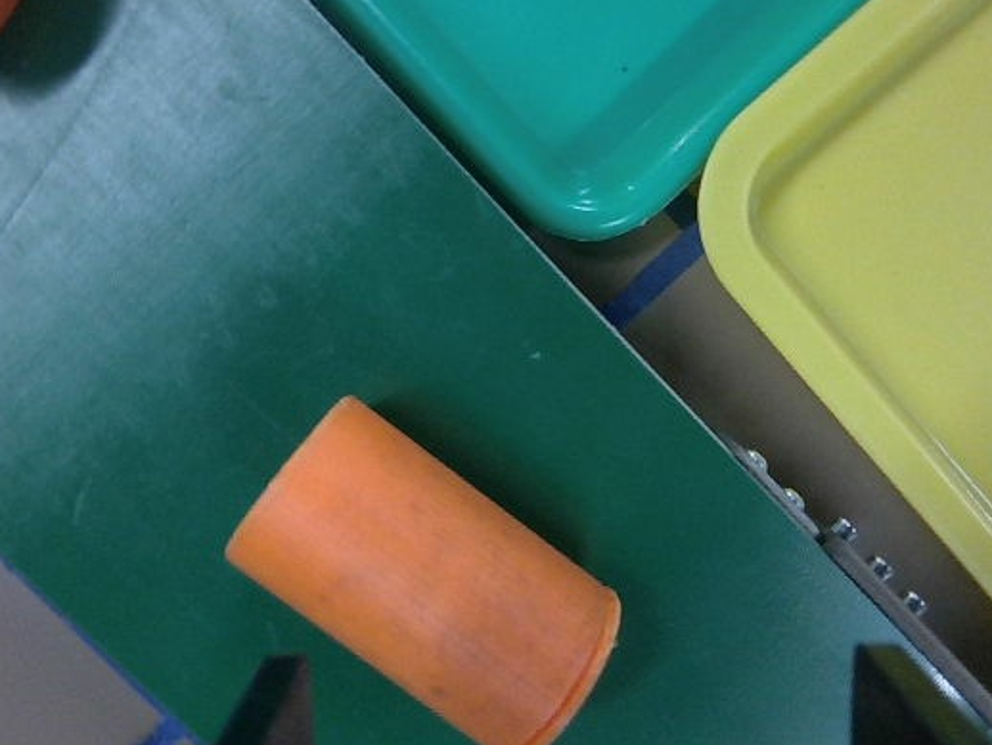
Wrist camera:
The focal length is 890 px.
The orange cylinder @ (366,535) lies at roughly 7.4 inches from the camera.
The estimated width of the orange cylinder @ (366,535) is 1.7 inches.
The estimated length of the orange cylinder @ (366,535) is 3.1 inches.
